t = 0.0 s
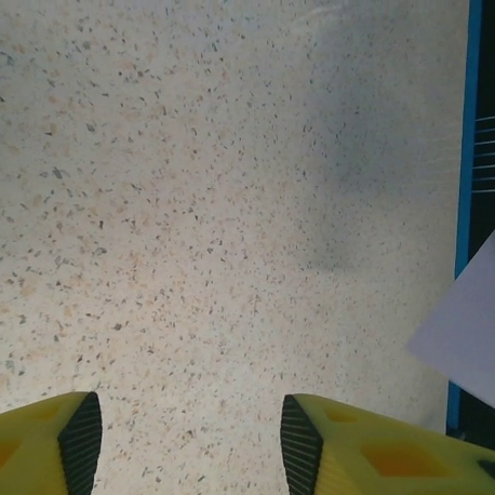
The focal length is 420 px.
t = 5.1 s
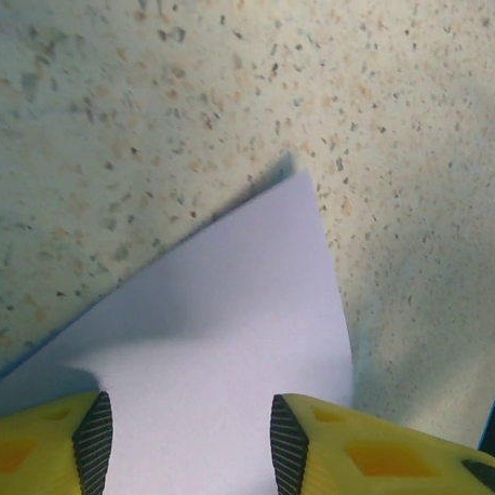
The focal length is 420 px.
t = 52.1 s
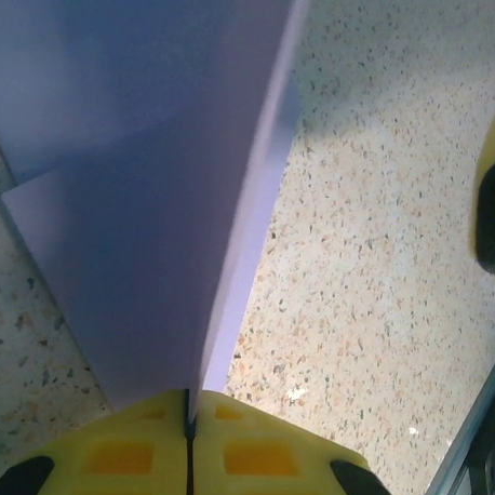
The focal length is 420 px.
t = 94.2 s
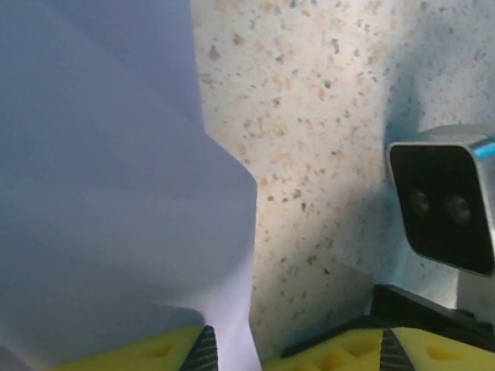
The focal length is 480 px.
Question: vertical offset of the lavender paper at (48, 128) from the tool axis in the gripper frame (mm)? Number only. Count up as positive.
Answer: 44

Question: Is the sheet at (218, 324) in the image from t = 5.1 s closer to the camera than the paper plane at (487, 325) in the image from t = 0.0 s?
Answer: yep

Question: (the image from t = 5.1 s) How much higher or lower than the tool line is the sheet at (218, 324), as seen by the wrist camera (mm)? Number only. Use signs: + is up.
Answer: 4

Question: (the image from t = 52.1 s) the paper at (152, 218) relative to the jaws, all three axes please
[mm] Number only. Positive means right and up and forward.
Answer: (-10, 34, 30)

